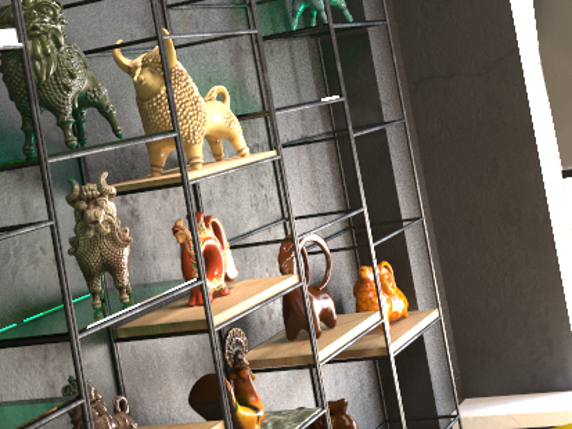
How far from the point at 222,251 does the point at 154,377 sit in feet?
1.12

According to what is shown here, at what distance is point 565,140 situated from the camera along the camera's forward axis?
13.9 ft

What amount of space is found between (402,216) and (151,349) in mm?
1381

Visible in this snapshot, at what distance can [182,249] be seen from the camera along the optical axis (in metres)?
3.03

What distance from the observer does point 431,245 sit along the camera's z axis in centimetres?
445

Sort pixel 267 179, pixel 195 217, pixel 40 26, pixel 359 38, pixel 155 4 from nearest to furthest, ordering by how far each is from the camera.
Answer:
pixel 40 26, pixel 155 4, pixel 195 217, pixel 267 179, pixel 359 38

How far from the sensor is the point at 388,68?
4.29 m

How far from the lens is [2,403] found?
2442 millimetres

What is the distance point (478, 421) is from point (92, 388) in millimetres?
2073

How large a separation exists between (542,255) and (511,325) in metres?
0.28

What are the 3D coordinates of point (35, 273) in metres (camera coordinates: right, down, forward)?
(-0.54, 0.12, 2.72)

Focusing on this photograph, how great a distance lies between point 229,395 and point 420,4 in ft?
6.28

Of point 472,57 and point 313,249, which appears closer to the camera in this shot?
point 313,249

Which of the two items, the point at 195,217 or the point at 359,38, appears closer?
the point at 195,217

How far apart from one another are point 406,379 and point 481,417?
0.29 metres

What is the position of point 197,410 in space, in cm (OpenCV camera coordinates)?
(-21, 46, 305)

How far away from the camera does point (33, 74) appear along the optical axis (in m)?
2.46

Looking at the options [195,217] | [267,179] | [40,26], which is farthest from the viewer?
[267,179]

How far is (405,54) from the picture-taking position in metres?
4.43

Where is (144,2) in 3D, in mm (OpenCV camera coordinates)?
(-376, -562, 3235)

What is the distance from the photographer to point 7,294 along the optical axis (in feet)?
8.64

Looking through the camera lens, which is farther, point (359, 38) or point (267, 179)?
point (359, 38)

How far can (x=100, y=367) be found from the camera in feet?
9.52
